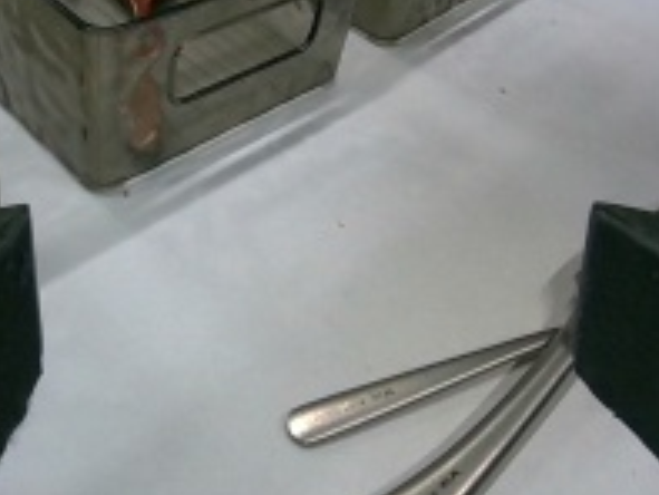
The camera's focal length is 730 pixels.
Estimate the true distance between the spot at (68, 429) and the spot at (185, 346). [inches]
about 1.9 inches
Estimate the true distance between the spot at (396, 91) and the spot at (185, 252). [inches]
about 6.2 inches
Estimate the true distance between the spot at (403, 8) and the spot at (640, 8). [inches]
about 8.1 inches
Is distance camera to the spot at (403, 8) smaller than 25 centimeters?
no
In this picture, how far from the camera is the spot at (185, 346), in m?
about 0.246 meters
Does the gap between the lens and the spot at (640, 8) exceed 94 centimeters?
no
